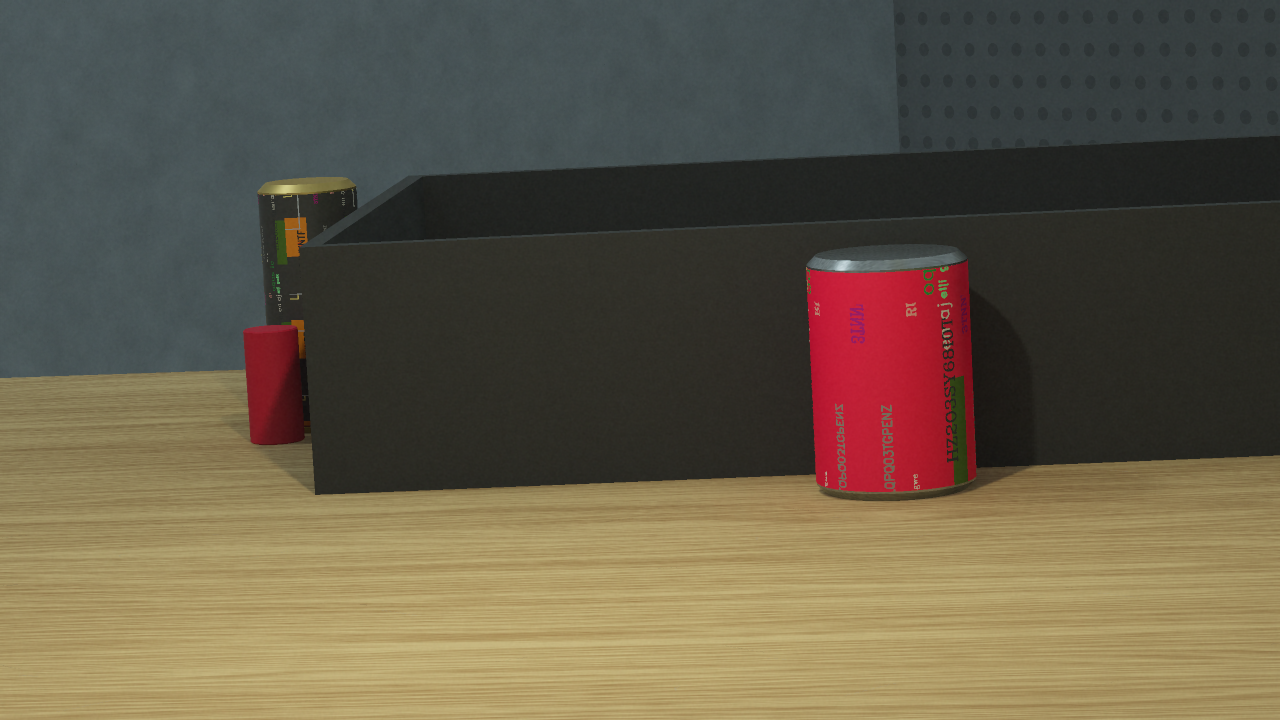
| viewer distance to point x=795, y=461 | 1.7 m |
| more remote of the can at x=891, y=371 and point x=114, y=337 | Point x=114, y=337 |
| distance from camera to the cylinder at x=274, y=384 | 1.9 m |
